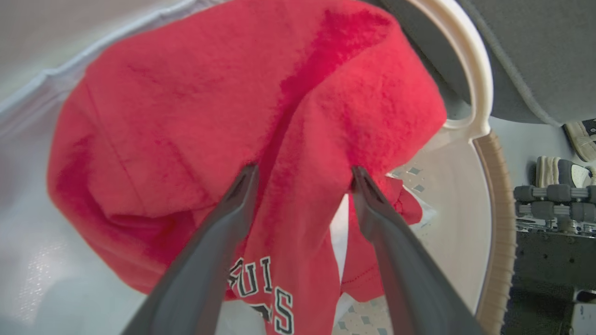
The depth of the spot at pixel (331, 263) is 4.7in.
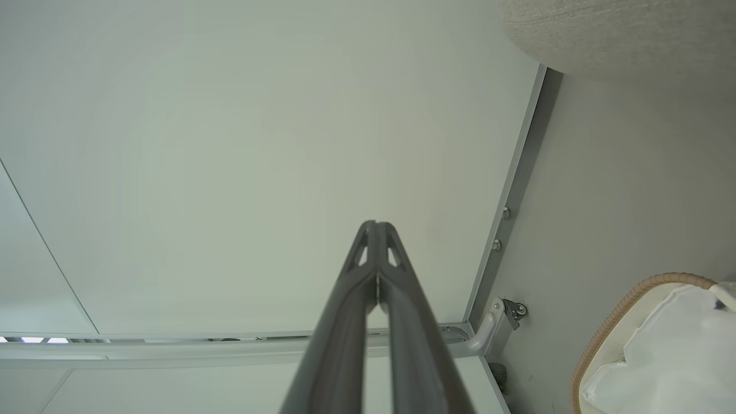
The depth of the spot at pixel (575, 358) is 22.3in.
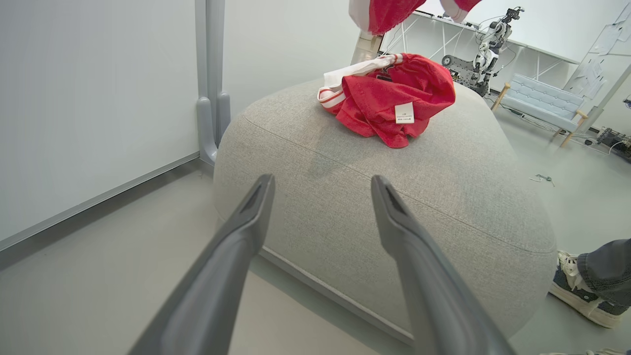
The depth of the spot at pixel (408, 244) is 2.8in.
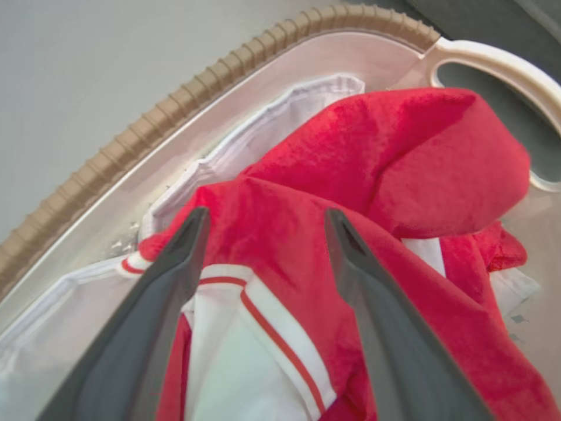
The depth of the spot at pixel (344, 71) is 6.5in.
